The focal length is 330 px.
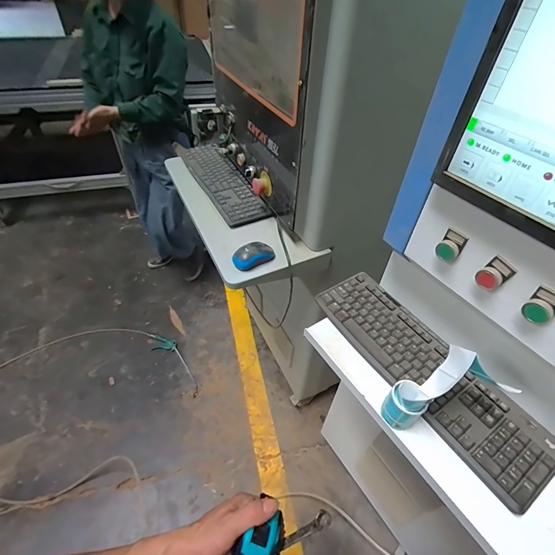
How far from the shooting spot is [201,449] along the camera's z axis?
1.47m

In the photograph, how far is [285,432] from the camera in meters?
1.52

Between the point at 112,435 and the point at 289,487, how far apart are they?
0.83 m

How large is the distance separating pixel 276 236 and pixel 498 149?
1.653 feet

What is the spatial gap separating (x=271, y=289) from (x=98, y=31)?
4.214 ft

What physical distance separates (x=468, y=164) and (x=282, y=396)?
1.46m

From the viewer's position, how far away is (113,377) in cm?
169.0

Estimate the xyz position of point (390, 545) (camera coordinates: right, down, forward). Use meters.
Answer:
(0.436, 1.030, 1.257)

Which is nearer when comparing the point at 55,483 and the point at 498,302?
the point at 498,302

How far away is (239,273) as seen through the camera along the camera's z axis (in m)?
0.73

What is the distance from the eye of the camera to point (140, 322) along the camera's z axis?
1910mm

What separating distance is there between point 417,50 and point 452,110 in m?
0.25

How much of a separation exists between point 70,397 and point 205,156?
141.8 cm

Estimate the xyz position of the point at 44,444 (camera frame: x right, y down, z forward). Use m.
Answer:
(-1.054, 0.754, 1.479)

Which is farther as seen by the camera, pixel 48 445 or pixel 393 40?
pixel 48 445

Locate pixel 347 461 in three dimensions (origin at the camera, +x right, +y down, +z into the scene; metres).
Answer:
(0.260, 0.682, 1.213)

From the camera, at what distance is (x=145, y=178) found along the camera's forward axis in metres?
1.71

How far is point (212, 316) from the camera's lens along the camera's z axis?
1.96 m

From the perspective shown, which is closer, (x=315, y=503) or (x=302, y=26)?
(x=302, y=26)

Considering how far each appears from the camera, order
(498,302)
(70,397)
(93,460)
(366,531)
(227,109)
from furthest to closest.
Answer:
(70,397) > (93,460) > (366,531) > (227,109) > (498,302)

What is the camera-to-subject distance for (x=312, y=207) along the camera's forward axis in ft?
2.34

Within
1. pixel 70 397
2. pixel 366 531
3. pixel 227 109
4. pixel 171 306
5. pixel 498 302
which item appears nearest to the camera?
pixel 498 302

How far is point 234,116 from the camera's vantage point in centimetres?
89.6
